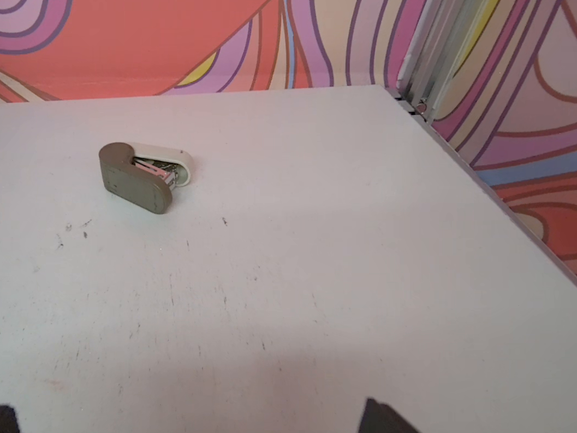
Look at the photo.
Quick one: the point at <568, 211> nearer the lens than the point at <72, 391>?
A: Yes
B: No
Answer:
B
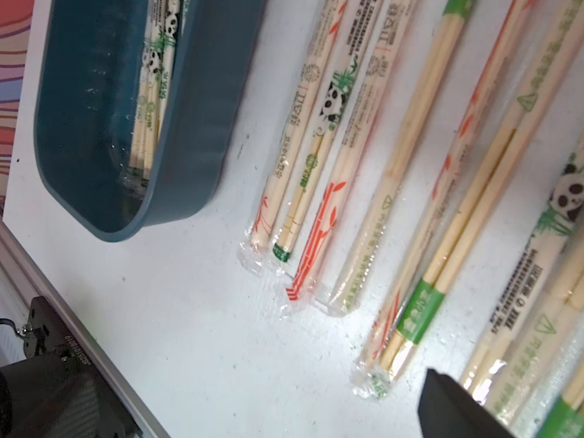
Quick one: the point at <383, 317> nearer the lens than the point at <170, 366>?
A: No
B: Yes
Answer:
B
